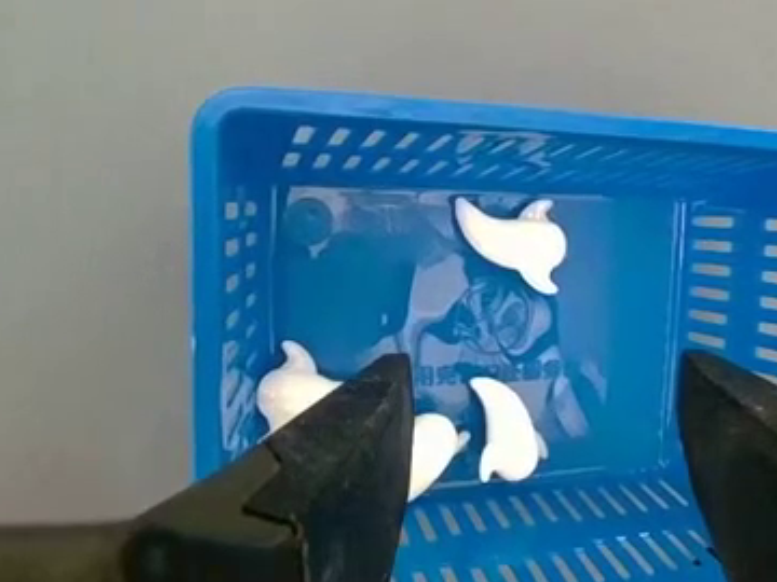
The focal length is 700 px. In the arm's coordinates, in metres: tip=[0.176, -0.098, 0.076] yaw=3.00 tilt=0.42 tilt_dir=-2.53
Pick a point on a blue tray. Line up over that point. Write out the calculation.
Blue tray: pixel (525, 343)
Going straight down, the gripper lands at: (416, 320)
Offset right in the image ≈ 0.033 m
Offset up in the image ≈ -0.008 m
Image right, in the arm's axes = (cos(yaw), sin(yaw)) = (cos(3.00), sin(3.00)) = (-0.990, 0.141)
Image up, in the arm's axes = (-sin(yaw), cos(yaw)) = (-0.141, -0.990)
Move = offset right × image right + offset up × image up = 0.033 × (-0.990, 0.141) + (-0.008) × (-0.141, -0.990) = (-0.032, 0.013) m
Goal = tip + move = (0.176, -0.098) + (-0.032, 0.013) = (0.144, -0.085) m
Distance to move = √((-0.032)² + 0.013²) = 0.035 m
Lined up before the move (within 0.02 m)? 0.035 ≥ 0.02, so no
